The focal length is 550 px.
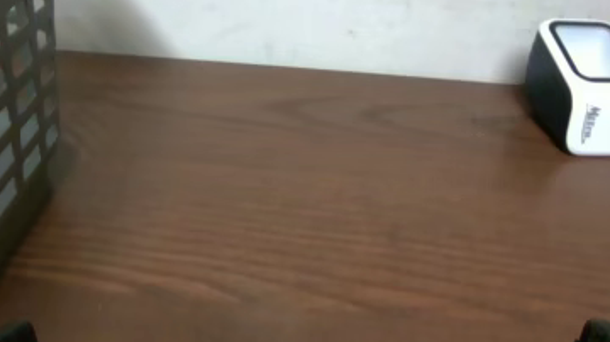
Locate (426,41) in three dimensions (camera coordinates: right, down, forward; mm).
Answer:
(130, -140, 589)

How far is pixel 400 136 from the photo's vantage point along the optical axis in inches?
19.50

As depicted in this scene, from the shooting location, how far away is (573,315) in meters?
0.327

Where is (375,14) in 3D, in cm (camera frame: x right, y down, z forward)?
(7.4, -16.5, 57.4)

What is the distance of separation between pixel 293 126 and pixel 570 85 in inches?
9.40

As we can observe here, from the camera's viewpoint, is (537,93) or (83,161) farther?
(537,93)

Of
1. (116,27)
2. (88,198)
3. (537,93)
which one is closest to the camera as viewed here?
(88,198)

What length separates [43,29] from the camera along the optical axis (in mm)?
341

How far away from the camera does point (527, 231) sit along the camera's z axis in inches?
15.41

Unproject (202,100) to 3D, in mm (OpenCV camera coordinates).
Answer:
(-99, -68, 530)

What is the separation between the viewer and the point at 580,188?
1.450ft

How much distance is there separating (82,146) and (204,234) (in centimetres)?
15.2

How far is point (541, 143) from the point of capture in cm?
49.9

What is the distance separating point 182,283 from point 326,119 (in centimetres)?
23.4

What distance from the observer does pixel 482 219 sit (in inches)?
15.73

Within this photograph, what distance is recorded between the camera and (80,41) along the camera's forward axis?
60.6 centimetres

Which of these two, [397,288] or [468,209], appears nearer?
[397,288]

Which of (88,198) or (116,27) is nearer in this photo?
(88,198)

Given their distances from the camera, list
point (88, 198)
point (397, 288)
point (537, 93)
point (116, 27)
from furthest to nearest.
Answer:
point (116, 27) → point (537, 93) → point (88, 198) → point (397, 288)

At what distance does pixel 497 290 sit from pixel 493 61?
333 mm

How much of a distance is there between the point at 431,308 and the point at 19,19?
288 millimetres

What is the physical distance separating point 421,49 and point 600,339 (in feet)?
1.766

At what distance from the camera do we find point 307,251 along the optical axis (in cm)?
36.0
